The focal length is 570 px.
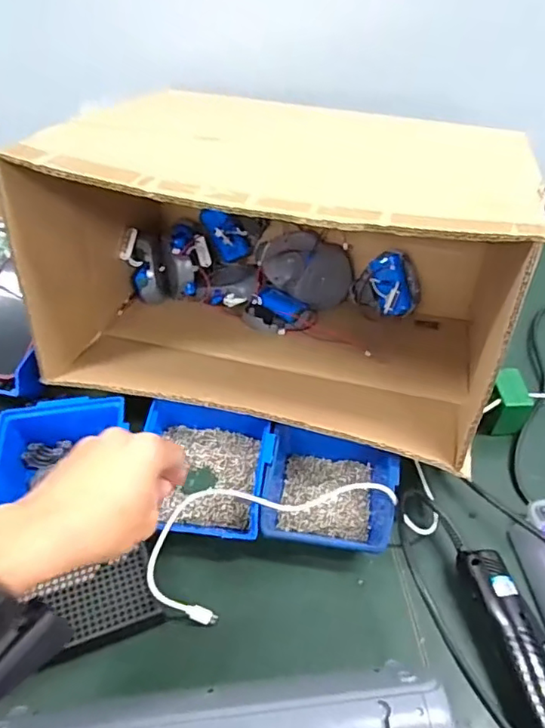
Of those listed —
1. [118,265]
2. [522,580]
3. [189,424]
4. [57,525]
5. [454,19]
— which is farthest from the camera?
[454,19]

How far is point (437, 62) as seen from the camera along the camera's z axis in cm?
89.5

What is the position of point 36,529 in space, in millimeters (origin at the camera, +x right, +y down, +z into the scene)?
(-136, 96, 325)

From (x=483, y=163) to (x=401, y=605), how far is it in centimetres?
38.9

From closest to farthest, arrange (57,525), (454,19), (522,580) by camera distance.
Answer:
(57,525), (522,580), (454,19)

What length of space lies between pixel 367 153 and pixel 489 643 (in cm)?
45.0

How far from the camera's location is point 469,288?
2.247 ft

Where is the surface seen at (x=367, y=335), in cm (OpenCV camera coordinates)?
(11.0, -3.2, 66.9)

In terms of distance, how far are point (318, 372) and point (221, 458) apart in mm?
153

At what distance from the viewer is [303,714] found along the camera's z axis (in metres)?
0.352

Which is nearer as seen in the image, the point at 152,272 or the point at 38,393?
the point at 38,393

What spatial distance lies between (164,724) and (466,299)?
0.546 metres

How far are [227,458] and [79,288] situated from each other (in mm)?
241

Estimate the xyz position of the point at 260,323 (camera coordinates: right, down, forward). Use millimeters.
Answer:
(-14, -46, 669)

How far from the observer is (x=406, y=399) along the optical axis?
1.985 feet

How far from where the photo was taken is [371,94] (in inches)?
36.91

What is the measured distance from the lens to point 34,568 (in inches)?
12.25

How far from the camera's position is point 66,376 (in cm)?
56.6

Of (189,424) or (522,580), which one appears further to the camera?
(189,424)

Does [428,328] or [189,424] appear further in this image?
[428,328]

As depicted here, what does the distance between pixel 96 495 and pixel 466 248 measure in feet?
1.684

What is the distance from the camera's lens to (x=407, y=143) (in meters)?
0.570

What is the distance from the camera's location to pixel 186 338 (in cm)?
64.9
